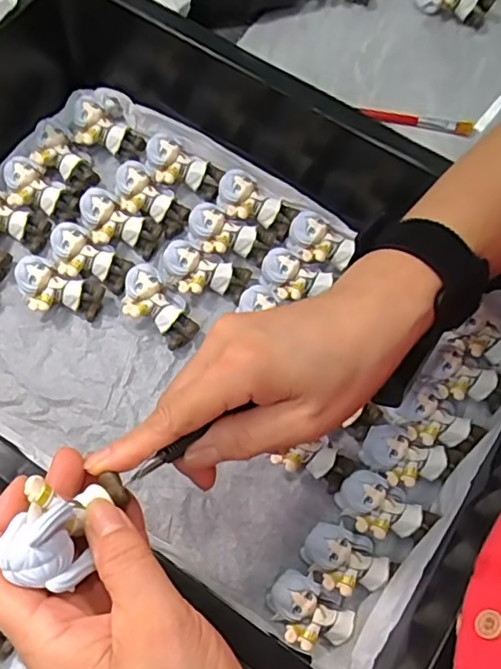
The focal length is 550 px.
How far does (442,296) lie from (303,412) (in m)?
0.086

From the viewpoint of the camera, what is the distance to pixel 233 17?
53.4cm

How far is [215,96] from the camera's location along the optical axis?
47.4 cm

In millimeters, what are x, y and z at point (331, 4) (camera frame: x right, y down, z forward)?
(61, -271, 540)

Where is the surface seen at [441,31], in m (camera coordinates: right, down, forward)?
(0.152, -0.241, 0.535)

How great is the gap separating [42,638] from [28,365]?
0.801 feet

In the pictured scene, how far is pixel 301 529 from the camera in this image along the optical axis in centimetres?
35.1

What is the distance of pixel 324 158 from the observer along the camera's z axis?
0.457m

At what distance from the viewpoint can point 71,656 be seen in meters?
0.158

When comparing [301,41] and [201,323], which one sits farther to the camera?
[301,41]

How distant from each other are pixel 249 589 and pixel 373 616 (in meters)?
0.075

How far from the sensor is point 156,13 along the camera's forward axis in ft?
1.371

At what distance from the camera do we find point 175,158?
44.5cm

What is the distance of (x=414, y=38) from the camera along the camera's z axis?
0.532 metres

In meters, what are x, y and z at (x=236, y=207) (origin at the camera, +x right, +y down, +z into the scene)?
(-0.016, -0.087, 0.433)

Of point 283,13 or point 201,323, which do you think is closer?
point 201,323

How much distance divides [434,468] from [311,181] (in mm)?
231

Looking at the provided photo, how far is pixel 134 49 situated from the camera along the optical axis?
0.475m

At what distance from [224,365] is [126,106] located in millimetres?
319

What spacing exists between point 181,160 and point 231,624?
33.5 centimetres
